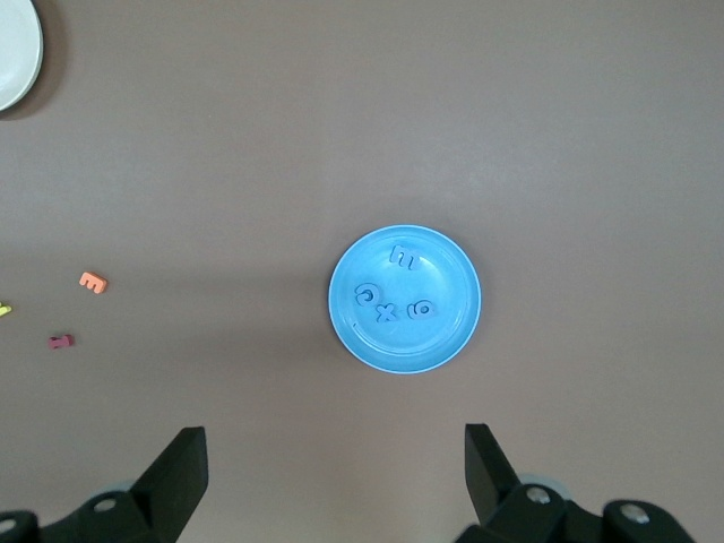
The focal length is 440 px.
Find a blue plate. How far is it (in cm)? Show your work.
Location: (405, 296)
Endpoints: (329, 299), (481, 299)
Size in the image = 481 - 329 = 152 px
True size: about 19.6 cm
Depth = focal length * true size / size in the image = 440 * 19.6 / 152 = 56.7 cm
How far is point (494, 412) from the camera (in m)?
0.602
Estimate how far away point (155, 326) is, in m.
0.617
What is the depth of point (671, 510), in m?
0.605
